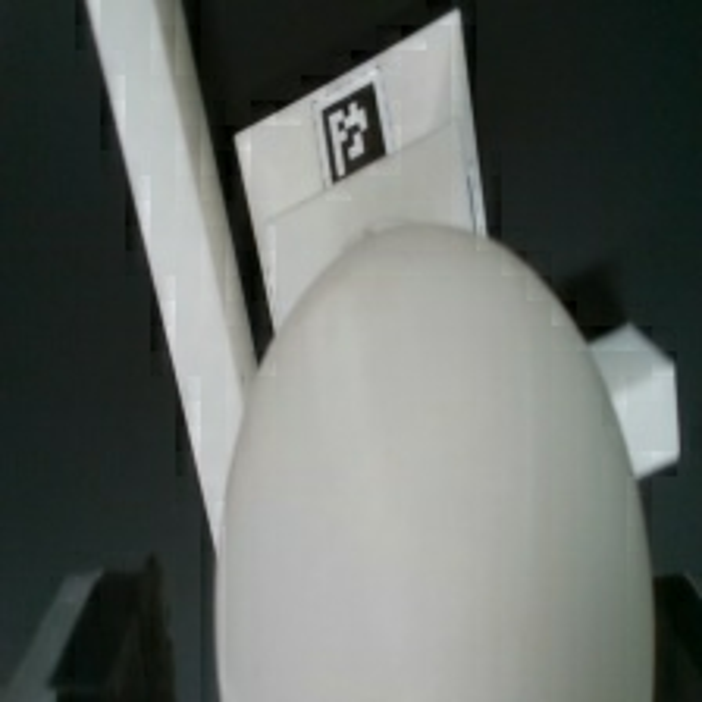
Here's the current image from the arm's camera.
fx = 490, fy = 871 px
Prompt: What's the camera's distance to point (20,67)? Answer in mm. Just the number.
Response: 185

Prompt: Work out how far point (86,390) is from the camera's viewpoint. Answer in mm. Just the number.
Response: 206

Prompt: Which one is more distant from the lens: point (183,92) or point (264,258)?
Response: point (264,258)

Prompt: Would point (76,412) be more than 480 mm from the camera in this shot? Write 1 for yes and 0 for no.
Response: 0

